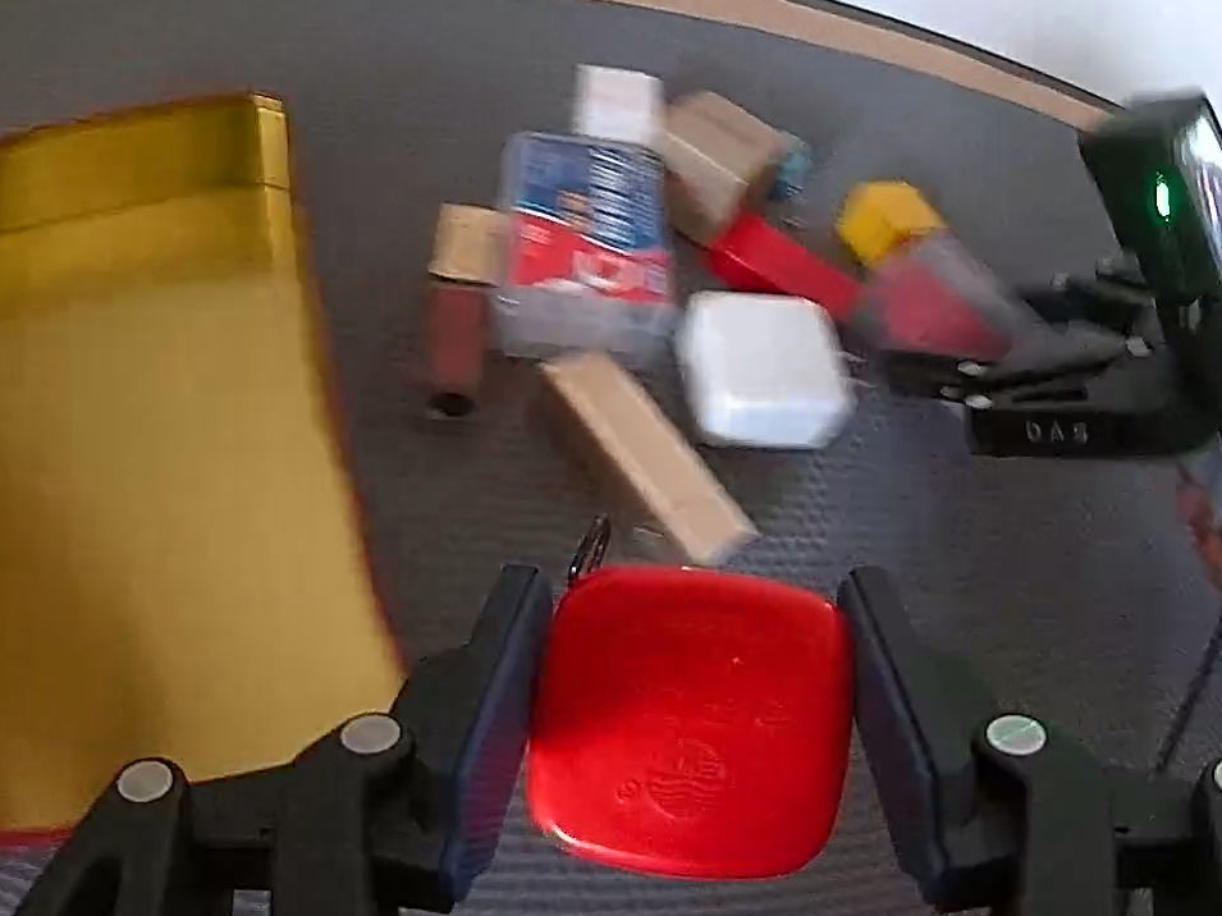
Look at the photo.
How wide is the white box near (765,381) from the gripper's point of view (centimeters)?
5.8 centimeters
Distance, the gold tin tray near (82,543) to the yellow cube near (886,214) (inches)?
13.2 inches
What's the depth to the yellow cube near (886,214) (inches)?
13.2 inches
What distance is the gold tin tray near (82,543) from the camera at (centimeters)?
18.7 centimeters
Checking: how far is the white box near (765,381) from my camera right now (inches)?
10.4 inches
